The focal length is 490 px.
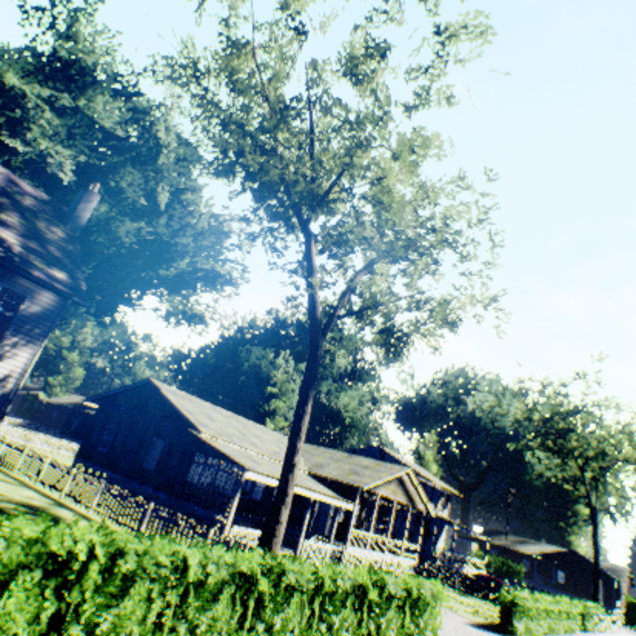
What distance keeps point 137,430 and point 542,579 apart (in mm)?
73526

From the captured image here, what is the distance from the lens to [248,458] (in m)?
28.1

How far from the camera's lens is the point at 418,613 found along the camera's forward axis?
654 inches

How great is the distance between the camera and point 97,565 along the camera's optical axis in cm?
800

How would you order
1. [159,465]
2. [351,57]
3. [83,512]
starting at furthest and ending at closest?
1. [159,465]
2. [83,512]
3. [351,57]

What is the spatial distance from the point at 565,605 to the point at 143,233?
43928 mm

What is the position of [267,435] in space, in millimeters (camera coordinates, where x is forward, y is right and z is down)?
(37555, -3687, 8248)

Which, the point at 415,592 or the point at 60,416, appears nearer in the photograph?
the point at 415,592

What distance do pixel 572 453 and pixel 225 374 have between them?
42721mm

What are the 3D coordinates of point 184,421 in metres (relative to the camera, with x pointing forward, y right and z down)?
(29.18, -7.61, 5.63)

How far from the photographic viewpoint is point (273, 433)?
39.7 metres

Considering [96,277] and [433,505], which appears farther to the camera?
[433,505]

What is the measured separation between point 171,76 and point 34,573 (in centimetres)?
4840

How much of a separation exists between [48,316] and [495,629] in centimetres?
2486

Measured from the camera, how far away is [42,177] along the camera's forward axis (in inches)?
1693

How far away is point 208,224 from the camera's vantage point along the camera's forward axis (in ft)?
181

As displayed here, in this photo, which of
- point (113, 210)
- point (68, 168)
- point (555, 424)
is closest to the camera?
point (68, 168)

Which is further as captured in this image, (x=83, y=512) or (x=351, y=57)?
(x=83, y=512)

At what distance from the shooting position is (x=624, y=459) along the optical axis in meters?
49.5

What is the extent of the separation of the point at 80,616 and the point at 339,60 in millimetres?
16340

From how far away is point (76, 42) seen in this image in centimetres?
3855

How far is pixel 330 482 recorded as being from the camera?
120 feet

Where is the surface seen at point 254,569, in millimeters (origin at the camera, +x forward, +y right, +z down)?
(10474, -1236, 4851)
